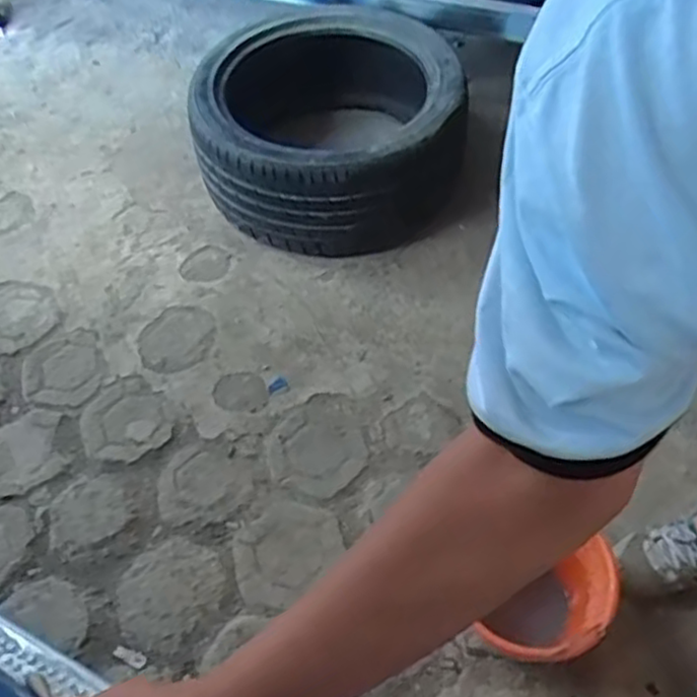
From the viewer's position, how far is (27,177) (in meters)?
1.883

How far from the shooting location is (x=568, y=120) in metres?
0.286

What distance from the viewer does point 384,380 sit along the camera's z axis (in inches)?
57.89

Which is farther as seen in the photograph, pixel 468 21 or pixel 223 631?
pixel 468 21

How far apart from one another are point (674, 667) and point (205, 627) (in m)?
0.724

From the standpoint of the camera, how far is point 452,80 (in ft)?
5.372

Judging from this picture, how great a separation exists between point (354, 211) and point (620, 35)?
51.83 inches

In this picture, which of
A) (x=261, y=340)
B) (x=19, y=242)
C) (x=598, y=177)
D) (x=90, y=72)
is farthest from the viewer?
(x=90, y=72)

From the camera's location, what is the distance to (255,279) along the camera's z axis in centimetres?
162.9

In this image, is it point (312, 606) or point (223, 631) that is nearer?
point (312, 606)

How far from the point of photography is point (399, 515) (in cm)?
41.5

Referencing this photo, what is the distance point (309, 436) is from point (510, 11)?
111.7 cm

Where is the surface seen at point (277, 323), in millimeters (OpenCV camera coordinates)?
(-149, -53, 1563)

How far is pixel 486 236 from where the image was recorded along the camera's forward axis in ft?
5.507

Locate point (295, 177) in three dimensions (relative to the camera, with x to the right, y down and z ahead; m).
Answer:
(-0.105, -0.341, 1.484)

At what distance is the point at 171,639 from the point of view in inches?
46.58

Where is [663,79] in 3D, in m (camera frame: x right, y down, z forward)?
(0.110, -0.094, 0.259)

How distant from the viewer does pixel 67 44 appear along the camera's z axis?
7.329 feet

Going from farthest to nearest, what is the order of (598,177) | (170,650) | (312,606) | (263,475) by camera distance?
(263,475), (170,650), (312,606), (598,177)

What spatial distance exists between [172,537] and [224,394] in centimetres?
29.0

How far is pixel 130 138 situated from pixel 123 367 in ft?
2.581

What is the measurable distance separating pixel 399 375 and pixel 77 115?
4.071 ft
